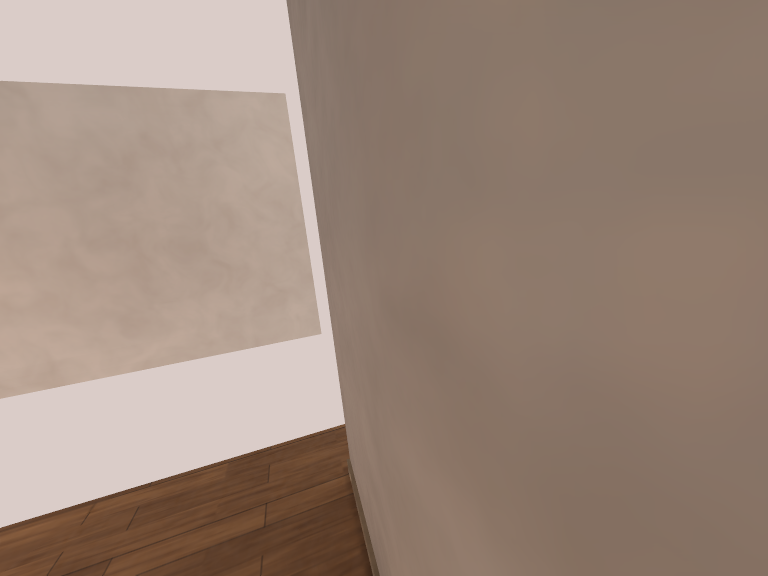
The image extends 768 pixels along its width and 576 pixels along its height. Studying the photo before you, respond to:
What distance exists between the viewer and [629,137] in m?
0.102

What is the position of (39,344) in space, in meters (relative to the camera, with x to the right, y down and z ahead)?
(-3.461, 0.568, 2.770)

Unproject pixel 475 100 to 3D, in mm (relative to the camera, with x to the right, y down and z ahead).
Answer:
(58, -119, 175)

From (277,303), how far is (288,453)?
1936 mm

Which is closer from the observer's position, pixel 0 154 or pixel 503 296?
pixel 503 296

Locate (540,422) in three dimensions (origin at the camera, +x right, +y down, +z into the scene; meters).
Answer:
(0.094, 0.081, 0.165)

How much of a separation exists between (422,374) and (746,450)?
0.860 ft

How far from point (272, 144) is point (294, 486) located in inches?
123.71

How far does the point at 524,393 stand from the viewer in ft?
0.571

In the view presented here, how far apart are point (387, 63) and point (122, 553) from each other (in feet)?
7.444

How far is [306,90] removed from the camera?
0.928 m

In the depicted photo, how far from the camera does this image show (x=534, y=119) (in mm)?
137

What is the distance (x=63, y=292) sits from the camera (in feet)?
8.974

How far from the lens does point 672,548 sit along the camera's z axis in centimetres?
10.9

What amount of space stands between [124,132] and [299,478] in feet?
11.140

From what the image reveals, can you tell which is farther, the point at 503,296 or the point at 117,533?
the point at 117,533

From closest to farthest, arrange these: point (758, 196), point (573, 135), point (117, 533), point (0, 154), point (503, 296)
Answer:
point (758, 196)
point (573, 135)
point (503, 296)
point (117, 533)
point (0, 154)

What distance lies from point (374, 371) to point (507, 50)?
551mm

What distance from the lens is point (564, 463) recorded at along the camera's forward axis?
15.3 cm

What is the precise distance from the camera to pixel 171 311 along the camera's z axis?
3071 mm

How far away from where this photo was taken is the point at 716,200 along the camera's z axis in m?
0.084

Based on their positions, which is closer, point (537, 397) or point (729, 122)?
point (729, 122)

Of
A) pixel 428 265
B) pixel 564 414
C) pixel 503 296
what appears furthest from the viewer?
pixel 428 265
